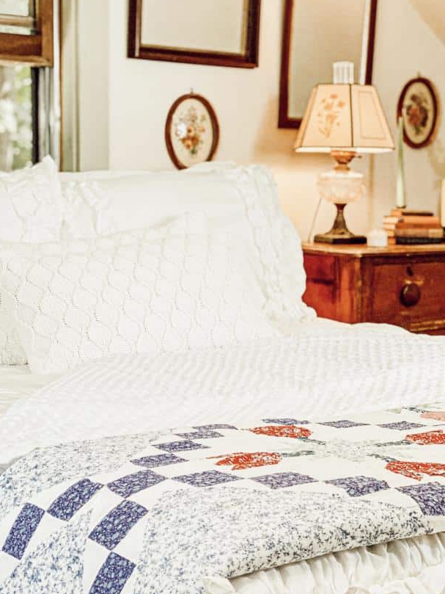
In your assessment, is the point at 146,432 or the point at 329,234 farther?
the point at 329,234

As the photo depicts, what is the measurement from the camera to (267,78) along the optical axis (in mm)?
3404

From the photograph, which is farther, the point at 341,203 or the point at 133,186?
the point at 341,203

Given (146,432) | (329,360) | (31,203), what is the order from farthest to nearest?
(31,203), (329,360), (146,432)

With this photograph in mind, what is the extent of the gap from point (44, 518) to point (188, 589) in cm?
33

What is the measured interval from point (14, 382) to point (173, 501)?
879mm

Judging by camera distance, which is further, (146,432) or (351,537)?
(146,432)

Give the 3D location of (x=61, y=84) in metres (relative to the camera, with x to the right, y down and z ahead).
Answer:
(-0.49, -0.64, 3.10)

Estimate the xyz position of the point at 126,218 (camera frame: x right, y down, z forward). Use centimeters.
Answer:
(-23, -19, 243)

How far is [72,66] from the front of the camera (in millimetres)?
3066

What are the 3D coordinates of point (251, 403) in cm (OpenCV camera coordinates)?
(5, 17, 168)

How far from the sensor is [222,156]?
10.9 ft

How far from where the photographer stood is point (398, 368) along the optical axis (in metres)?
1.89

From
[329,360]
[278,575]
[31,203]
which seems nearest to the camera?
[278,575]

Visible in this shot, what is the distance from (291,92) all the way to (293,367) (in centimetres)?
174

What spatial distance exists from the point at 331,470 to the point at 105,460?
0.30 meters

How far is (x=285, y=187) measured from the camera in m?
3.48

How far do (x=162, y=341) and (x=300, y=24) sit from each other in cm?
173

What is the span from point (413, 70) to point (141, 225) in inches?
67.4

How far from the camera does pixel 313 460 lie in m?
1.32

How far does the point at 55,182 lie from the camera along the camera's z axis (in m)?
2.43

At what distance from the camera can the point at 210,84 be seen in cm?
328

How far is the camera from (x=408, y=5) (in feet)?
12.2
